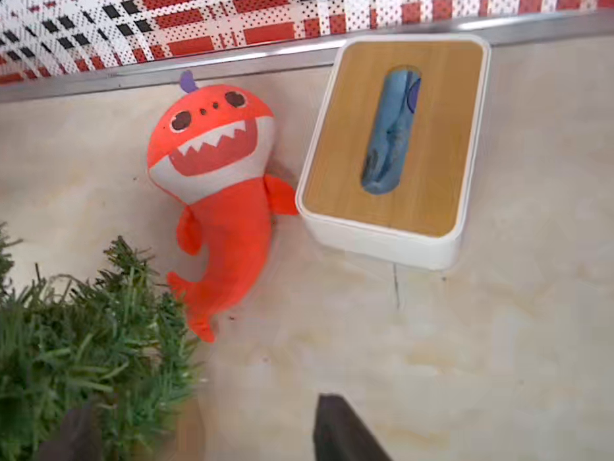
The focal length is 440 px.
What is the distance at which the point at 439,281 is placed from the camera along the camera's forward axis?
397 millimetres

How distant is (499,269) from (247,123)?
0.23m

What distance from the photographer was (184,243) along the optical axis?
0.40 meters

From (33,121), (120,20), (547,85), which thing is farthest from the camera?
(33,121)

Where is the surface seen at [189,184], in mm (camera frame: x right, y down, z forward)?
(-107, -39, 386)

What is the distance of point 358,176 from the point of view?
37.7 centimetres

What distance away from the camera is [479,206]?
411 mm

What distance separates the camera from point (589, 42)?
447mm

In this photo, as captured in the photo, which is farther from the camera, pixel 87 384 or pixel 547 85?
pixel 547 85

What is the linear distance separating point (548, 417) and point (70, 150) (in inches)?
21.82

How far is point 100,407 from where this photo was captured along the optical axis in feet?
0.66

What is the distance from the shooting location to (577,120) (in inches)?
16.64

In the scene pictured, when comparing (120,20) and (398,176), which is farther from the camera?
(120,20)

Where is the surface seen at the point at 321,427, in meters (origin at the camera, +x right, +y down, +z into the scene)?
(0.002, 0.037, 0.098)

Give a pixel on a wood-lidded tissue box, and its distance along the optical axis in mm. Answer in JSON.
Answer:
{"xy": [393, 153], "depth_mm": 378}

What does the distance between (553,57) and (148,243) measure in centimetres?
41.8

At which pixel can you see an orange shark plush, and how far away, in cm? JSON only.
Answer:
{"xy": [215, 188], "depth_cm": 38.2}

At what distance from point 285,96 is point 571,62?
0.839 ft

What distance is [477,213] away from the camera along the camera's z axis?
0.41 m
